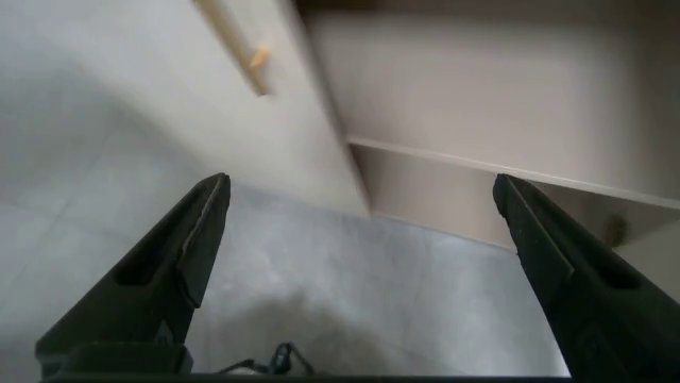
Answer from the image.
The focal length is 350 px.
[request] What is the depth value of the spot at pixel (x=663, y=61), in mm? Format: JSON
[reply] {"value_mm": 421}
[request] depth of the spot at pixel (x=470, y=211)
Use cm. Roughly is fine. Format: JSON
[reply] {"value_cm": 71}
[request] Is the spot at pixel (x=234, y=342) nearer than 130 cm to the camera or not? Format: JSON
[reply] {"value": true}
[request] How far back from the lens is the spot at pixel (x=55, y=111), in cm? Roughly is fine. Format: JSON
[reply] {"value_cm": 55}
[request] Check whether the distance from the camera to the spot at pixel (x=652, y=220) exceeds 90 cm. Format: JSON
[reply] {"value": false}
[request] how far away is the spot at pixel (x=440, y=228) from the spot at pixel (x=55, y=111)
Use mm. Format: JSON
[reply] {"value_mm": 712}
